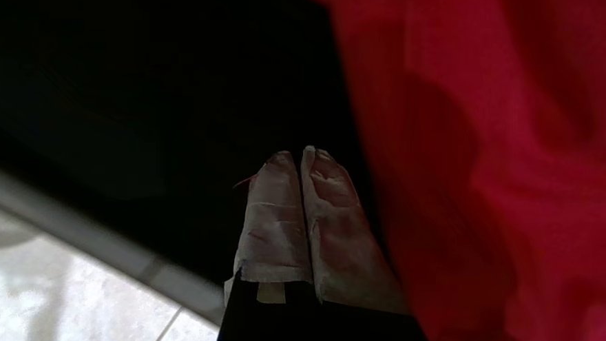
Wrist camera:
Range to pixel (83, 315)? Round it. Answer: Pixel (83, 315) lies at roughly 0.48 m from the camera.
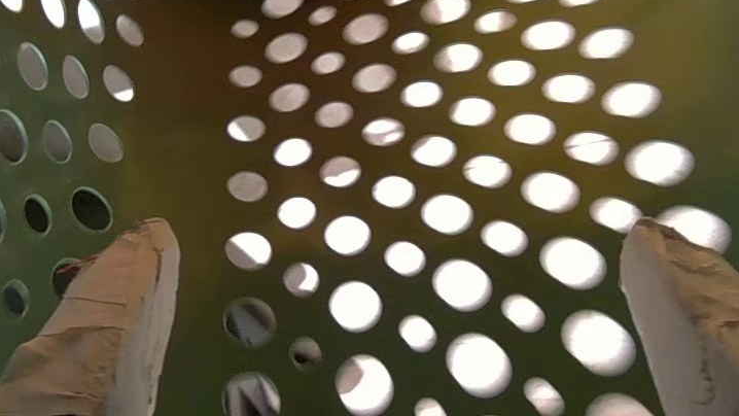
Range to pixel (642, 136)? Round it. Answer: Pixel (642, 136) lies at roughly 0.26 m from the camera.
